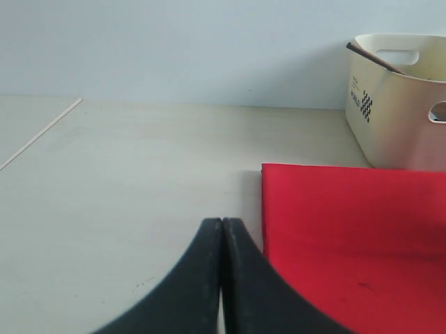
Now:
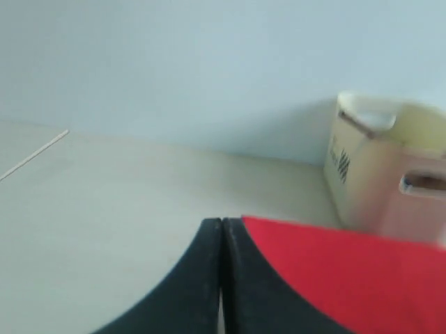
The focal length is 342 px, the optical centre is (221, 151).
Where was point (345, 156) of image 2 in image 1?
[366, 96]
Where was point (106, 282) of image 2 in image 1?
[134, 241]
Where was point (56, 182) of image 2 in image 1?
[76, 152]
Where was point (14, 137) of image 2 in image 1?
[30, 112]
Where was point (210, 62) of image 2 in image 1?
[216, 12]
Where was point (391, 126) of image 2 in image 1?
[414, 62]
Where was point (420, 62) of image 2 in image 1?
out of view
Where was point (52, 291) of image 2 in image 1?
[84, 253]
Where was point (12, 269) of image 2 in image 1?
[44, 236]
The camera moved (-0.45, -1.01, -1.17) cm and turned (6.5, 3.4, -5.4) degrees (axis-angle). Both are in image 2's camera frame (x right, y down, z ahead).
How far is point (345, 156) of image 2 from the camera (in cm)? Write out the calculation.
Match in image 1: (366, 96)
Lens distortion: small
Without the rotation = (366, 96) rotated by (-6.5, -3.4, 5.4) degrees = (344, 148)
Parallax in y = 148 − 156 = -8 px, too small to triangulate
Depth ≈ 51.9 cm
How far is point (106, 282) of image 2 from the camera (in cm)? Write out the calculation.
Match in image 1: (134, 241)
Lens distortion: small
Without the rotation = (134, 241) rotated by (-6.5, -3.4, 5.4) degrees = (98, 276)
Parallax in x = 98 − 106 = -8 px, too small to triangulate
Depth ≈ 36.6 cm
